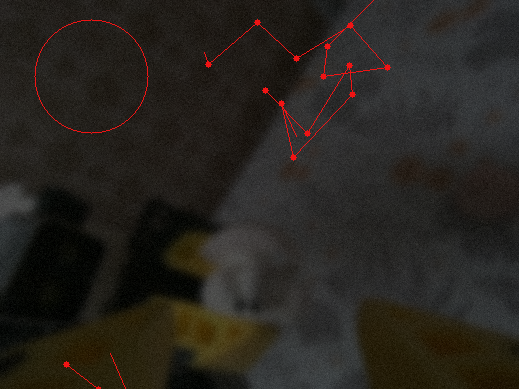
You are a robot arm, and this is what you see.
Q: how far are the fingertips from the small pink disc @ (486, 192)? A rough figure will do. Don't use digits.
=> twenty-six centimetres
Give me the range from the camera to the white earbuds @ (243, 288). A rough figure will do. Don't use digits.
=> thirteen centimetres
